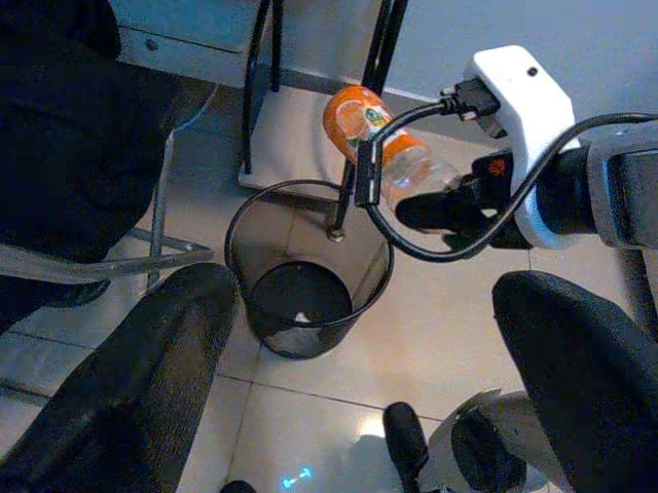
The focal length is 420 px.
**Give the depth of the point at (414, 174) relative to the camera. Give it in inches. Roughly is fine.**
12in

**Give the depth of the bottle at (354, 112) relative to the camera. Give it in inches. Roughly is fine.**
14in

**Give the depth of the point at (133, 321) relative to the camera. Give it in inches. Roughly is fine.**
3in

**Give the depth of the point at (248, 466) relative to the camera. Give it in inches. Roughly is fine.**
27in

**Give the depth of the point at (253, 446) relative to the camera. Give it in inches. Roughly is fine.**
28in

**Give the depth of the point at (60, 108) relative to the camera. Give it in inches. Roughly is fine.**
13in

